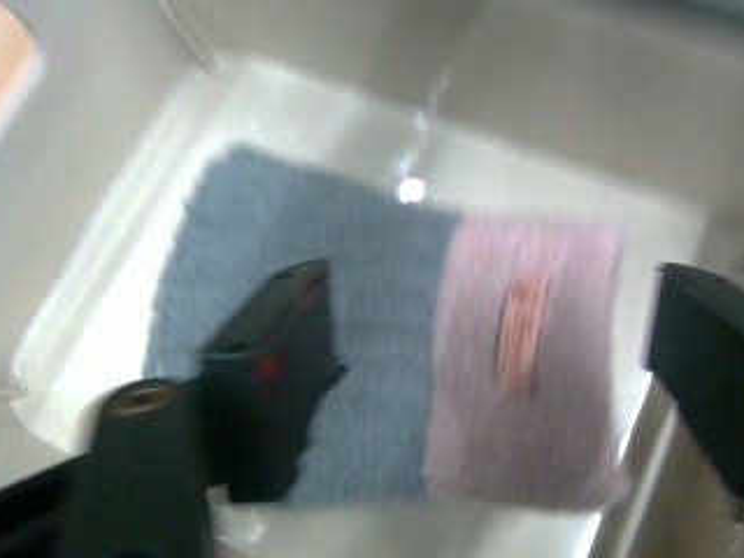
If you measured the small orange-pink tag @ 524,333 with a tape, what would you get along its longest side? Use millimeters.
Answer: around 32 millimeters
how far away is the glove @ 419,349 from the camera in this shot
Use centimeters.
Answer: around 15.0 centimeters
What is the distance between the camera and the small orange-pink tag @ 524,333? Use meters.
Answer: around 0.133 meters
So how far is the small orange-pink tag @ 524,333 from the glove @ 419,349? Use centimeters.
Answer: around 3.4 centimeters
